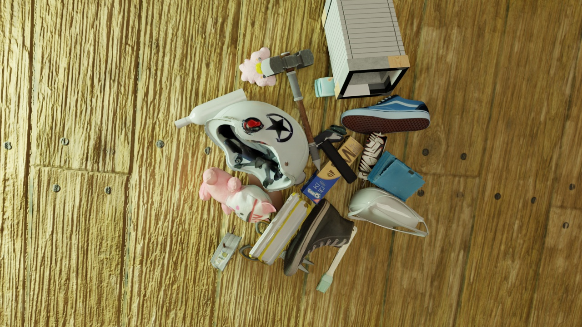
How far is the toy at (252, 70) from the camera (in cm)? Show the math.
Opposite edges: (262, 47), (262, 86)
Physical span: about 10.4 cm
Span in pixels = 86 - 47 = 39 px
Focal length: about 420 px
Distance = focal length * physical span / span in pixels = 420 * 10.4 / 39 = 112.0 cm
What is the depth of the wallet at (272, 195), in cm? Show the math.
Opposite edges: (248, 174), (282, 205)
Physical span: about 13.0 cm
Span in pixels = sqrt((282 - 248)^2 + (205 - 174)^2) = 46 px
Distance = focal length * physical span / span in pixels = 420 * 13.0 / 46 = 118.7 cm
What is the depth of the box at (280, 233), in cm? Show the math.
Opposite edges: (303, 199), (258, 260)
Physical span: about 20.5 cm
Span in pixels = sqrt((303 - 258)^2 + (260 - 199)^2) = 76 px
Distance = focal length * physical span / span in pixels = 420 * 20.5 / 76 = 113.3 cm
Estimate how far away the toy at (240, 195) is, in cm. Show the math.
Opposite edges: (202, 176), (276, 211)
Physical span: about 21.5 cm
Span in pixels = sqrt((276 - 202)^2 + (211 - 176)^2) = 82 px
Distance = focal length * physical span / span in pixels = 420 * 21.5 / 82 = 110.1 cm
